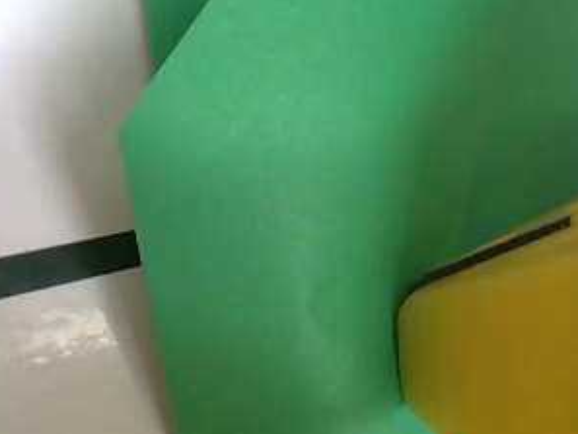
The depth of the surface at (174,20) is 3.6 inches.
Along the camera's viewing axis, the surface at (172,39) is 3.6 inches out.
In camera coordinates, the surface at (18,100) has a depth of 3.2 inches.
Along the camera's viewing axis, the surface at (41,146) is 3.2 inches out.
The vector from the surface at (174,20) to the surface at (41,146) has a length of 0.9 inches.
